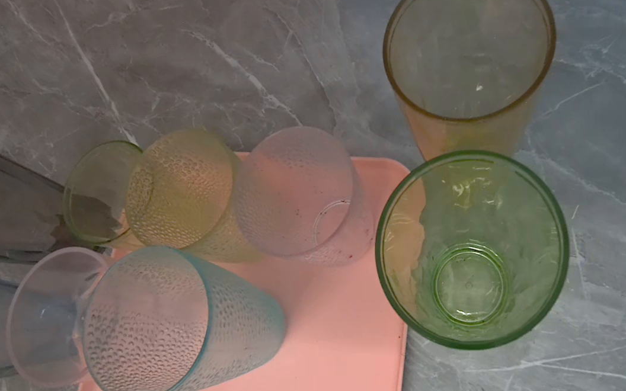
- Is the camera closer to pixel <607, 275> than to pixel <236, 121>?
- yes
- Camera-to-pixel <584, 193> range, in cm?
- Pixel <584, 193> has a depth from the camera of 27.3 centimeters.
- Between pixel <236, 121> and pixel <450, 253>, how far is it, in cm?
- In the real scene, pixel <450, 253> and pixel <236, 121> are separated by 23.4 centimeters, point to point.
- 12 centimeters: is pixel <354, 171> farther than that from the camera?
- yes
